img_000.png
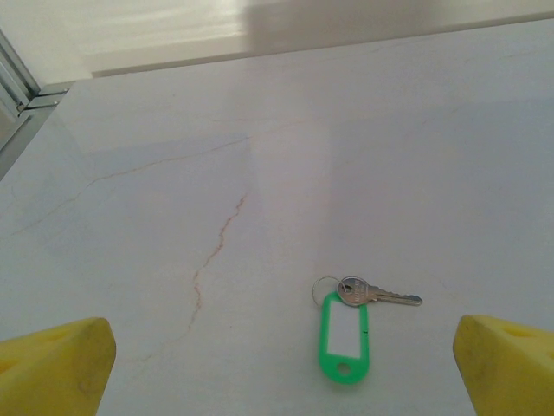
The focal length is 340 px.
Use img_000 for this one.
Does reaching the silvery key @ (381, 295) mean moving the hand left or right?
right

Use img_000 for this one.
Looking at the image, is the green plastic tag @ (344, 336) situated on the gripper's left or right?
right

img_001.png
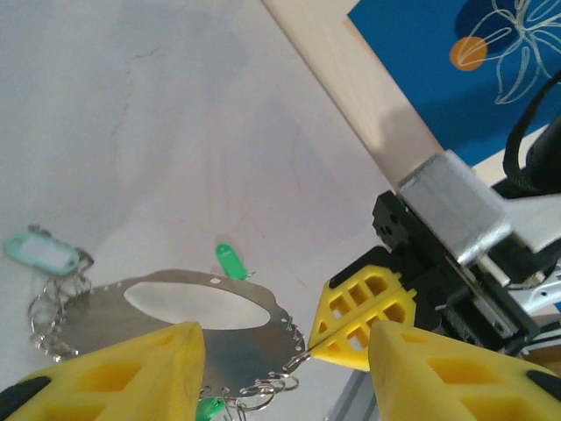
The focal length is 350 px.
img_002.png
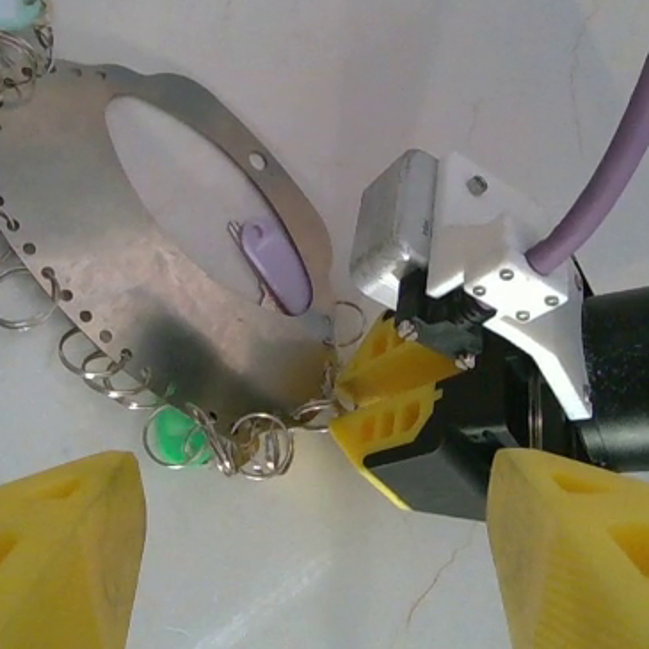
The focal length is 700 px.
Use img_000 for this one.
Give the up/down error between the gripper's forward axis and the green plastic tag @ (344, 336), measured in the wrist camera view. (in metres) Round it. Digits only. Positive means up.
-0.05

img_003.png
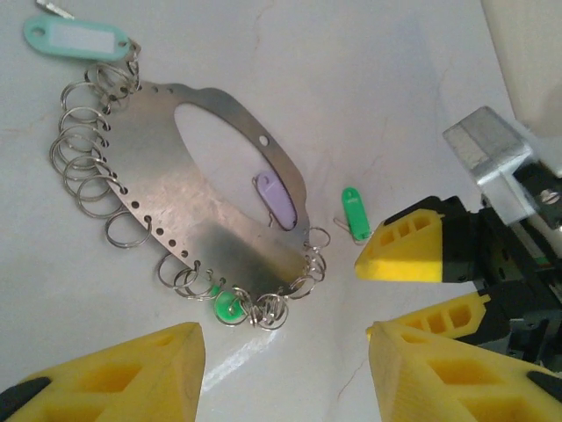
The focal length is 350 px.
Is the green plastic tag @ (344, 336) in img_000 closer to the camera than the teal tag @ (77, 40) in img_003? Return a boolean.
True

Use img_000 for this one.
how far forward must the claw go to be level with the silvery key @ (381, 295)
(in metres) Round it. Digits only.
0.07

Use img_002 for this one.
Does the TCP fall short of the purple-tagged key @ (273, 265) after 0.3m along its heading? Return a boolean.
False

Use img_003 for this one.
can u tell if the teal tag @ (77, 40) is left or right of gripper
left

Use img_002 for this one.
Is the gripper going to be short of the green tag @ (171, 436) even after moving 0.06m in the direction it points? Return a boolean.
True

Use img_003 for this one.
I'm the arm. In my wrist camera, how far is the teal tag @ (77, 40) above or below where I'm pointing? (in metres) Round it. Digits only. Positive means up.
+0.07

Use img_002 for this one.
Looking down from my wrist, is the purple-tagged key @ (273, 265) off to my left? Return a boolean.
True

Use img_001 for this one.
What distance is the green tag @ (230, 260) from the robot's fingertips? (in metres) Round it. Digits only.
0.28

